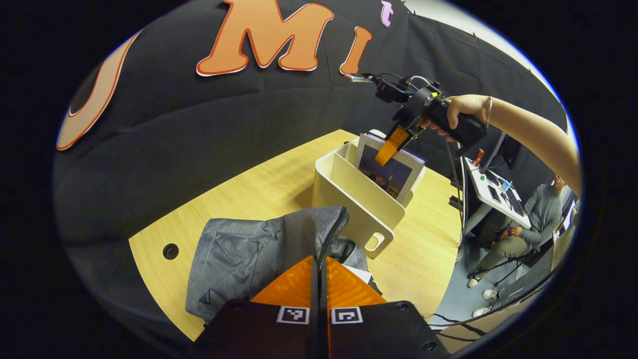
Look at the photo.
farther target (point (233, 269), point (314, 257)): Point (233, 269)
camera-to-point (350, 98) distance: 815 mm
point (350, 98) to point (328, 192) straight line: 674 mm
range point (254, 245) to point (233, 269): 83 mm
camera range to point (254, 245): 364 mm
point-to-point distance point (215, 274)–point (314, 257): 318 mm
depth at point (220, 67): 265 mm
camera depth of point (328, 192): 392 mm
